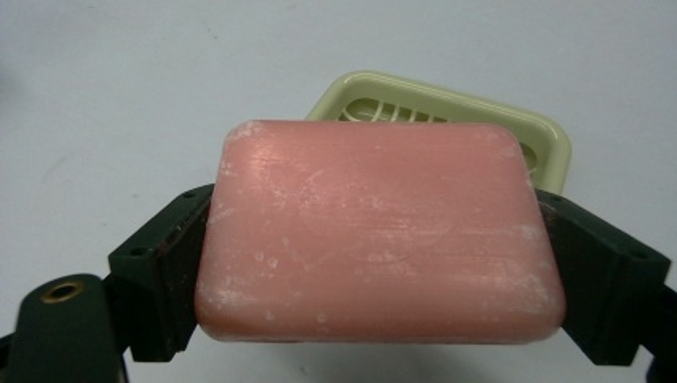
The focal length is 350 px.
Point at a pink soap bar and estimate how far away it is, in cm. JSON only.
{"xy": [377, 243], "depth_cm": 7.2}
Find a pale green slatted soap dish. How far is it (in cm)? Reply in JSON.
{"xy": [369, 96], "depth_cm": 19.8}
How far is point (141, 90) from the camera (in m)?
0.259
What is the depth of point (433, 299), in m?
0.067
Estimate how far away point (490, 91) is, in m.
0.221
